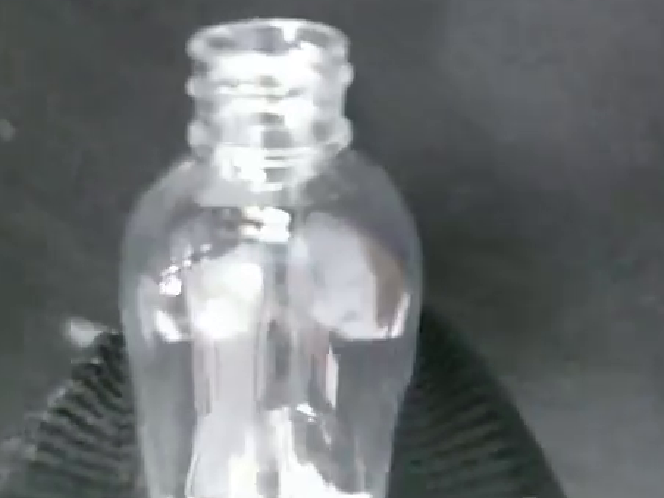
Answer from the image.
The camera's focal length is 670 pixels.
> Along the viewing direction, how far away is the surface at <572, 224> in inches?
4 inches
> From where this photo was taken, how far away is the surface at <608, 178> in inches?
4 inches
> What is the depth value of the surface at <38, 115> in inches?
4 inches
